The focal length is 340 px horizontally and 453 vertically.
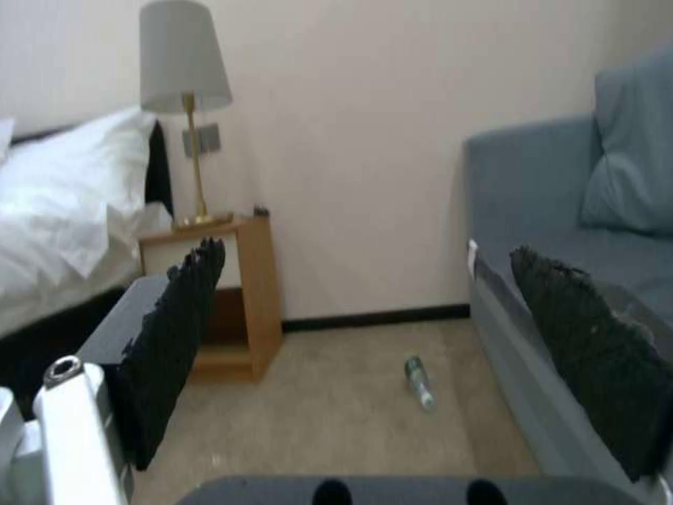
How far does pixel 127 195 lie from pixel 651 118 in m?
1.739

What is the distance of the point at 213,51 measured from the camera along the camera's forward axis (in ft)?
4.059

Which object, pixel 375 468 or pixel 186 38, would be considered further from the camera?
pixel 186 38

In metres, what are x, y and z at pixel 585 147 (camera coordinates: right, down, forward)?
(0.852, -0.270, 1.167)

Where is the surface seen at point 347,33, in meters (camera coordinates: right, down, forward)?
(0.046, -0.681, 1.417)

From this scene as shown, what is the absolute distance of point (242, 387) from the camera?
122.7 centimetres

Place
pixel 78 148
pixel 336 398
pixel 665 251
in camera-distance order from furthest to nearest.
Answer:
1. pixel 78 148
2. pixel 336 398
3. pixel 665 251

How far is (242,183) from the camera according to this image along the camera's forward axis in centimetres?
156.9

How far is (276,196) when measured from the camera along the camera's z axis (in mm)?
1551

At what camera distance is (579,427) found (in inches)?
19.04

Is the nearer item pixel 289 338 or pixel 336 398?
pixel 336 398

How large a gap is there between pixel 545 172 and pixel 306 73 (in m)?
0.973

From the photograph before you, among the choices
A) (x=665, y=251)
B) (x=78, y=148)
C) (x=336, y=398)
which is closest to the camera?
(x=665, y=251)

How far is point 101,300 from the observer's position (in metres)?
1.128

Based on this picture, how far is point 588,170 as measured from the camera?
116.3 centimetres

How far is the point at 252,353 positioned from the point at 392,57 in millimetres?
1034

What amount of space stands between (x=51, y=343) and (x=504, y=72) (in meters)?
1.710

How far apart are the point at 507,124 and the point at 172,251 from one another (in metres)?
1.328

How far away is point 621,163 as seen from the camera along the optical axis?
1028 millimetres

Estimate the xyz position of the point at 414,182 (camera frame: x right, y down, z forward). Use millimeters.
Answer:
(331, -222, 1452)

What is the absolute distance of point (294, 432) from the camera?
975 mm

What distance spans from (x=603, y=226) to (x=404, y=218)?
2.237ft

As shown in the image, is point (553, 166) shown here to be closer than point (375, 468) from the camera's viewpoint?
No
